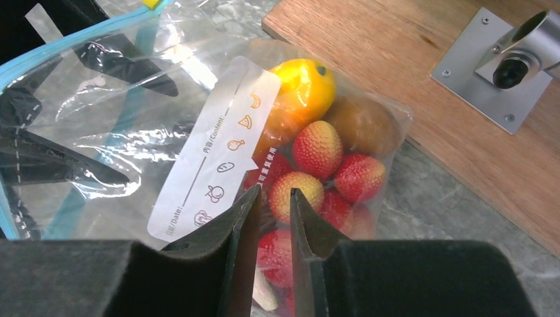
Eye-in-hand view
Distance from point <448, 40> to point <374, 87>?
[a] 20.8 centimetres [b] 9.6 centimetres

[b]

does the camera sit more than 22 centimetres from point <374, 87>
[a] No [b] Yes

[b]

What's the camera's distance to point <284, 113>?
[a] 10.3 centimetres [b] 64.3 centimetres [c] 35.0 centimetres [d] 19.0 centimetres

[d]

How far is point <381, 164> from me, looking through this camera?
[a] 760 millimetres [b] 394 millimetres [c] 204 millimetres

[c]

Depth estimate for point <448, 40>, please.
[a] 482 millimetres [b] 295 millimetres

[b]

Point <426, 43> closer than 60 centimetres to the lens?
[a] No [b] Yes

[b]

